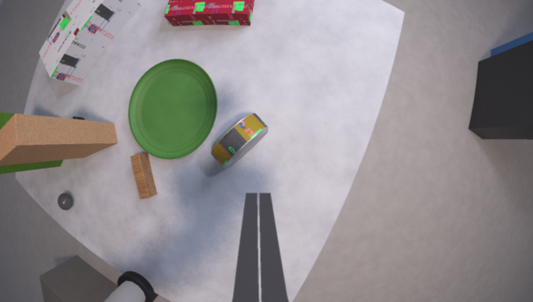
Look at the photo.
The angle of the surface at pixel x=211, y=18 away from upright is 0°.
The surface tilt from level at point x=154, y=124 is 0°.
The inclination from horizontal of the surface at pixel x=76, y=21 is 0°.
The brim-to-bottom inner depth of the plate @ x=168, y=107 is 1.2 cm.
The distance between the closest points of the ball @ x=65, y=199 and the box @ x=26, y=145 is 9.8 cm.
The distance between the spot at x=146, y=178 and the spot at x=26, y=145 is 20.8 cm.
